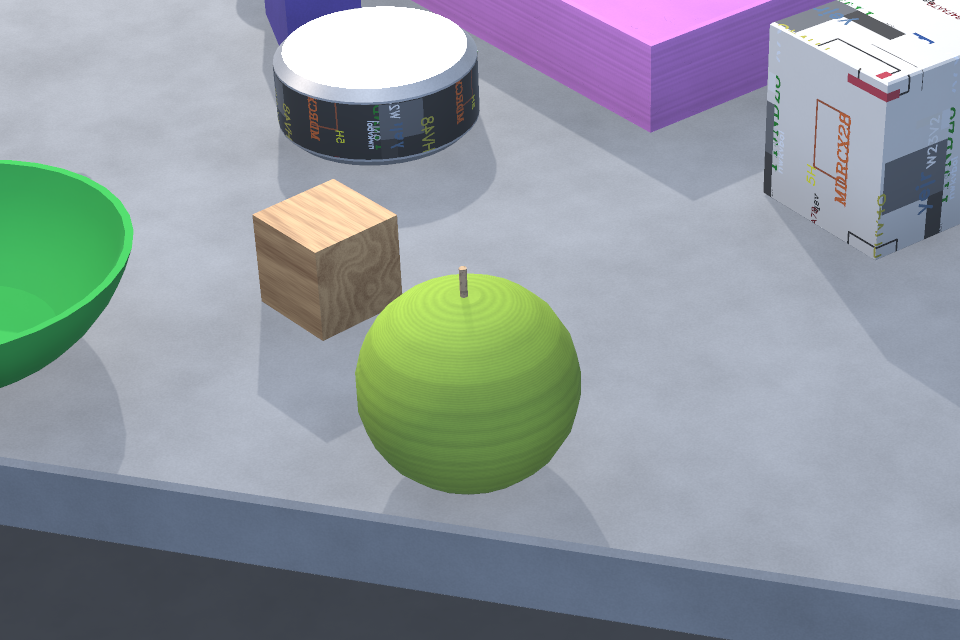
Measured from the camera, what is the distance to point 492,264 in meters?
0.834

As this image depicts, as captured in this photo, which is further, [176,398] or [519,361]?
[176,398]

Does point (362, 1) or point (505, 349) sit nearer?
point (505, 349)

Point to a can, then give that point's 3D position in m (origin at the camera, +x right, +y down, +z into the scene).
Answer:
(376, 85), at (-0.041, -0.094, 0.885)

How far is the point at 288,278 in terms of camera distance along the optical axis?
0.796m

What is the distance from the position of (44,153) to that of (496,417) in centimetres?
32.3

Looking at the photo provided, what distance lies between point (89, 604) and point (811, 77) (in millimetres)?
1362

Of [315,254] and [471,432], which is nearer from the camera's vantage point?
[471,432]

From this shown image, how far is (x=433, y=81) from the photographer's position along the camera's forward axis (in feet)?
2.916

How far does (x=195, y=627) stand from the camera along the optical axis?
2.011 meters

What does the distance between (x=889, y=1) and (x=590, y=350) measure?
0.186m

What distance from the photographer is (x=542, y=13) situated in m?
0.949

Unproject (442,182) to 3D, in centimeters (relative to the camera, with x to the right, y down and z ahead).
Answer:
(-1.5, -5.5, 88.8)

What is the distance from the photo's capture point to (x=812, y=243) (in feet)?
2.750

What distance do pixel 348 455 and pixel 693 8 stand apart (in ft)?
1.178

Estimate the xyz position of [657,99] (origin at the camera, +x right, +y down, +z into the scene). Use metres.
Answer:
(0.073, -0.091, 0.910)

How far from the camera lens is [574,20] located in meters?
0.932

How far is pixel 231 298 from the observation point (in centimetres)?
82.0
